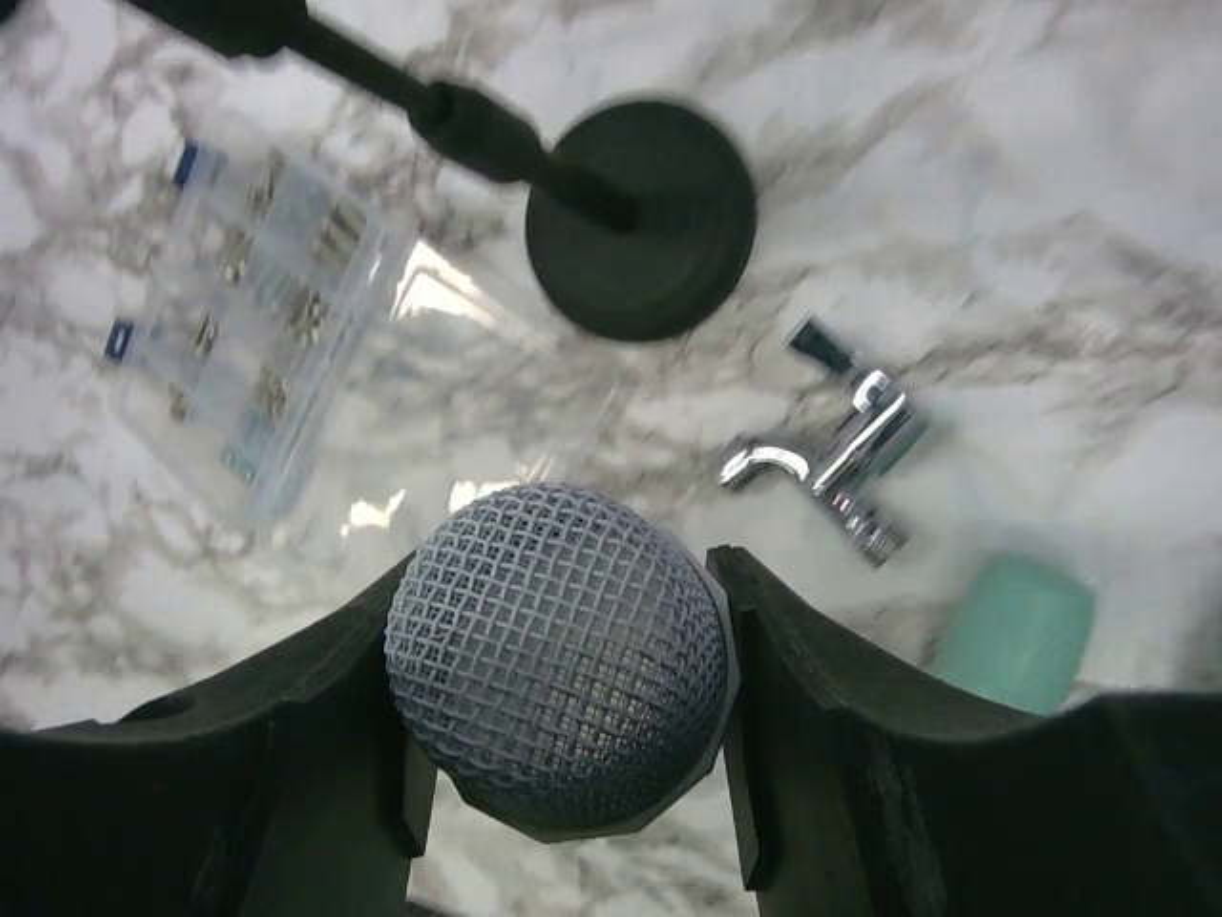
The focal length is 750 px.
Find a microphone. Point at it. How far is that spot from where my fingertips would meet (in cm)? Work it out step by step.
Where the fingertips would meet: at (585, 562), depth ≈ 14.9 cm
Microphone: at (562, 667), depth ≈ 9.1 cm
Ahead = object depth - fingertip depth = 9.1 - 14.9 = -5.8 cm
Right of the fingertips ≈ 0.0 cm
Down from the fingertips ≈ 0.5 cm
Total distance = √(ahead² + right² + down²) = √((-5.8)² + 0.0² + 0.5²) = 5.8 cm
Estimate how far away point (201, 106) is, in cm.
46.1
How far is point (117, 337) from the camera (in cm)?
44.8
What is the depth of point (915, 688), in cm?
7.5
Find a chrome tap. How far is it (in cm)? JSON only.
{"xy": [881, 428], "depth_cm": 28.4}
